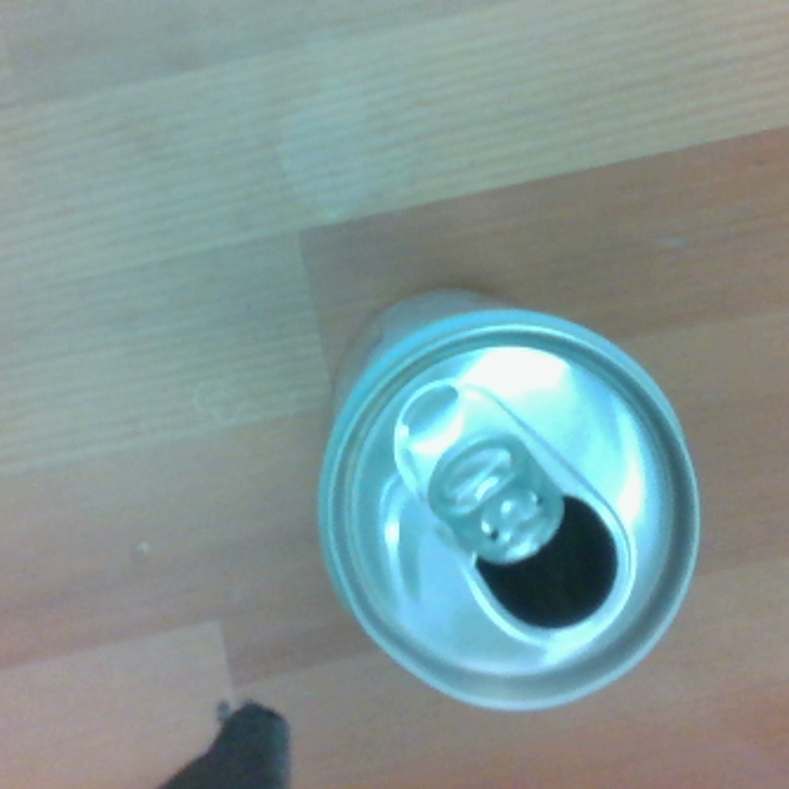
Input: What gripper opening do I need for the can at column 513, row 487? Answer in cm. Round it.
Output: Just about 6cm.
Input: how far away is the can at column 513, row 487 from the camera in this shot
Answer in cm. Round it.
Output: Approximately 20cm.
